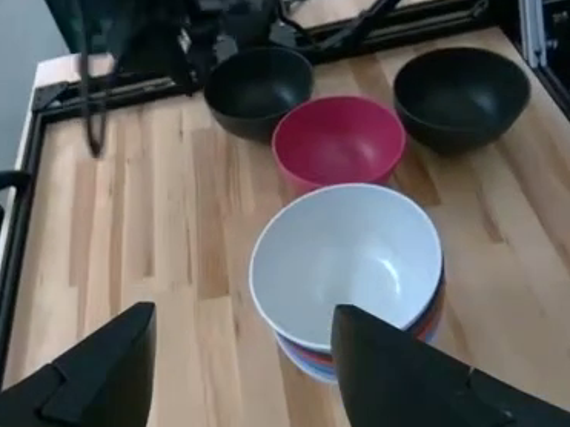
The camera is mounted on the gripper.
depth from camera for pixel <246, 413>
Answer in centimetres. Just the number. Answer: 48.8
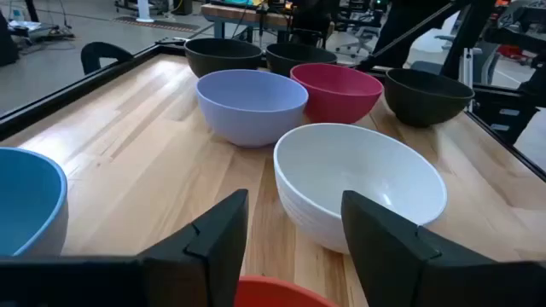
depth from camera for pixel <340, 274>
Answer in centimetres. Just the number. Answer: 23.6
